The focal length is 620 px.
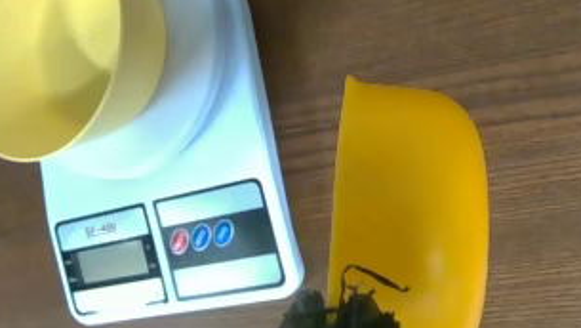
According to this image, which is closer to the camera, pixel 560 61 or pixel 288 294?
pixel 560 61

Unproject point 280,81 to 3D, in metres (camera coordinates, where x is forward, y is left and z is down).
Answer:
(0.332, 0.005, -0.045)

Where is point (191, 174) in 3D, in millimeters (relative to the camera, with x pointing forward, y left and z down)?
(332, 51, 5)

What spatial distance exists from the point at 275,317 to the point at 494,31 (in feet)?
0.61

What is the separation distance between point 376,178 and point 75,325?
33.8cm

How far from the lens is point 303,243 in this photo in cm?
33.0

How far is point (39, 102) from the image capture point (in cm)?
34.8

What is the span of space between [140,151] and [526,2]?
207mm

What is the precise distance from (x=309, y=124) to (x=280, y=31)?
54mm

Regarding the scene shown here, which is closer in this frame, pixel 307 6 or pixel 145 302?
pixel 307 6

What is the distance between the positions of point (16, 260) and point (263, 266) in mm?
195

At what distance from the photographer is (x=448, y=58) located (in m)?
0.29

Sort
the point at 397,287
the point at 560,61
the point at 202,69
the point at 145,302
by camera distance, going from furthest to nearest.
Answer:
the point at 145,302, the point at 202,69, the point at 560,61, the point at 397,287

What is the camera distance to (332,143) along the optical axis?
31.9 centimetres

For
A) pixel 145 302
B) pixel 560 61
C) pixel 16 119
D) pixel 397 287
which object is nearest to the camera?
pixel 397 287

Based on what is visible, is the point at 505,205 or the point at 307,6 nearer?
the point at 505,205

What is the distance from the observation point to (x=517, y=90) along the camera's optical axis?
0.28 meters

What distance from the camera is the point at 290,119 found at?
0.33 meters

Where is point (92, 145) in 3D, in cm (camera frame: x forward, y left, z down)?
(34.4, 10.6, -1.1)

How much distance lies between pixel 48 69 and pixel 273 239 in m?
0.16

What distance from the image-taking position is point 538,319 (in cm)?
27.8

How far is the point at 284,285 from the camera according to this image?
31.9 cm

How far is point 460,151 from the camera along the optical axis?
116 mm
